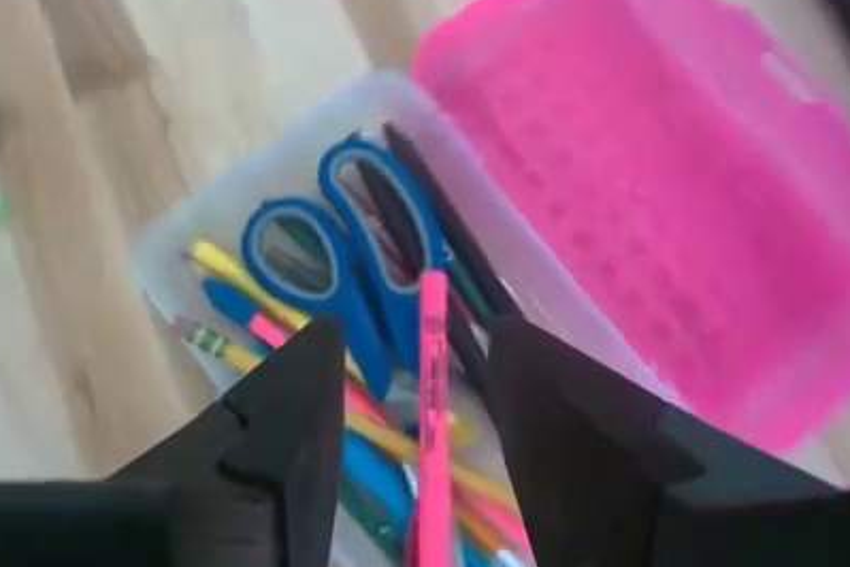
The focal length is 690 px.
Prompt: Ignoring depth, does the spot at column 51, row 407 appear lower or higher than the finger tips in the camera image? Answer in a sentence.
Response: In the camera image, the spot at column 51, row 407 appears lower than the finger tips.

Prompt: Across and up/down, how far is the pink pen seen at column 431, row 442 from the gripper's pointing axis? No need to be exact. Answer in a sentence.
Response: It's 18 millimetres to the right and 111 millimetres down in the gripper's frame.

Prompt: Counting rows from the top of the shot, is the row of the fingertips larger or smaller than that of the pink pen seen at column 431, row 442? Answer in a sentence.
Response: The row number is smaller for the fingertips.

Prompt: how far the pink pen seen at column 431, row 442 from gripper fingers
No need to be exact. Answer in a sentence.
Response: The gap is 162 millimetres.

